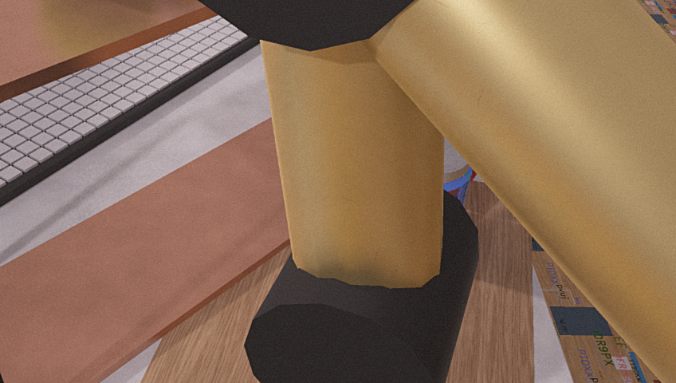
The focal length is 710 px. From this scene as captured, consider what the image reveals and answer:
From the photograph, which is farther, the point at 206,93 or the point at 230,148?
the point at 206,93

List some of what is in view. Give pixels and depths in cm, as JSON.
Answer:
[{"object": "keyboard", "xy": [105, 100], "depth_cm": 79.6}]

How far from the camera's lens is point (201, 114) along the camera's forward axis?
820 millimetres

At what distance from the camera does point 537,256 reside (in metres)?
1.80

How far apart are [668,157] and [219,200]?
53.3 centimetres

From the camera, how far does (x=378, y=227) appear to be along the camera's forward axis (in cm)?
30.5

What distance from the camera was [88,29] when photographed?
0.41 meters

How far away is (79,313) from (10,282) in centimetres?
7.1

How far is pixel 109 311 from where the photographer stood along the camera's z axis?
58.1 cm

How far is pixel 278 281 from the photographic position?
35.5 cm

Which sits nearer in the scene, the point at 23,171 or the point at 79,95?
the point at 23,171

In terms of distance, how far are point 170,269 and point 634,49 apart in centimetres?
48.5

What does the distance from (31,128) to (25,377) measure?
312mm

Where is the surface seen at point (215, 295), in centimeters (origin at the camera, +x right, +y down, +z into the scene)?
(-10.5, 8.9, 61.0)

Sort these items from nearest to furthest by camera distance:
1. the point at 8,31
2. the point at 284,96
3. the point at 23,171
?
the point at 284,96
the point at 8,31
the point at 23,171

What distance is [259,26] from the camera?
0.24m

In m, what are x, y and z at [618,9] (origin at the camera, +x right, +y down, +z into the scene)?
(0.084, -0.055, 0.215)

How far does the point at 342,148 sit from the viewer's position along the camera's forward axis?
0.28 metres
